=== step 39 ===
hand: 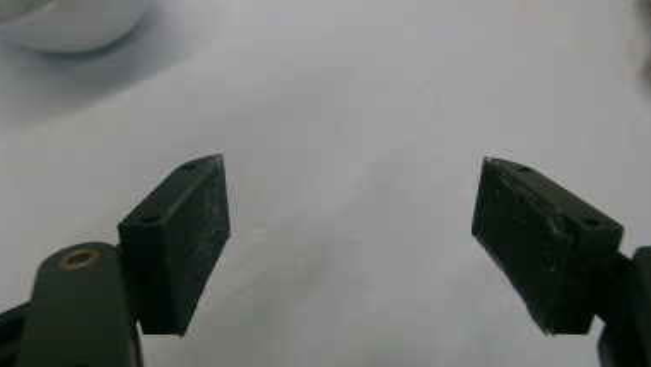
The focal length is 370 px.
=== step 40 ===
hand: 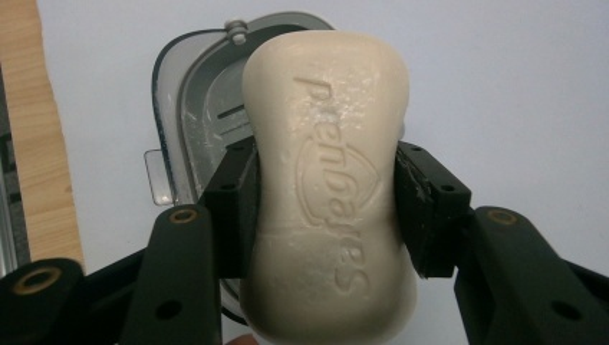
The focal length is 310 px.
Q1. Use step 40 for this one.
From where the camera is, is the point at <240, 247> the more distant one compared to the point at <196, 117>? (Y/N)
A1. N

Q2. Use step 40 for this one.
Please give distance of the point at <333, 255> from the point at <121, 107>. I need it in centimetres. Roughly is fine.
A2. 16cm

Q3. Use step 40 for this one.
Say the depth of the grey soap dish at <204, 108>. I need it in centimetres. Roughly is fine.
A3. 15cm

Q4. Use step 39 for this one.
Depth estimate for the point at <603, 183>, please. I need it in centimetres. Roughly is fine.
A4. 17cm

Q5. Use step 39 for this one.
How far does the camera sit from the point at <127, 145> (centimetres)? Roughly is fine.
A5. 17cm

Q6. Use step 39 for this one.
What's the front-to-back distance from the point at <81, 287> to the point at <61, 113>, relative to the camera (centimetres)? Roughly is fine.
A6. 11cm

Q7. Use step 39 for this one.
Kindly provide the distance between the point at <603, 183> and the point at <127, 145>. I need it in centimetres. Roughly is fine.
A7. 22cm

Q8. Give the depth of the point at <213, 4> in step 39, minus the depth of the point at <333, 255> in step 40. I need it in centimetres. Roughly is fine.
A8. 14cm

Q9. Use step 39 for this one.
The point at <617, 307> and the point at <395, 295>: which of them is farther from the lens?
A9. the point at <395, 295>

